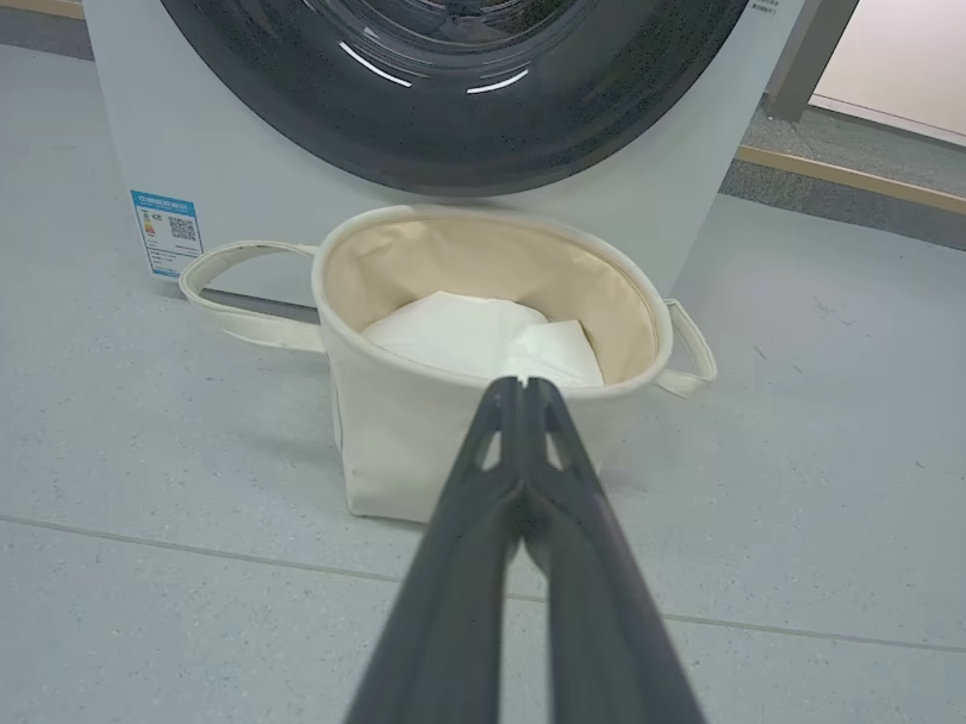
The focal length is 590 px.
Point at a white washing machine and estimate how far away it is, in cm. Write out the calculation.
Location: (361, 62)
Edge pixels: (106, 103), (755, 103)
Size in the image = 755 − 106 = 649 px
Actual size ≈ 62.1 cm
Depth = focal length × actual size / size in the image = 590 × 62.1 / 649 = 56.5 cm
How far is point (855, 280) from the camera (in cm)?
112.1
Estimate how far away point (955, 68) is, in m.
1.535
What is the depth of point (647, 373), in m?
0.468
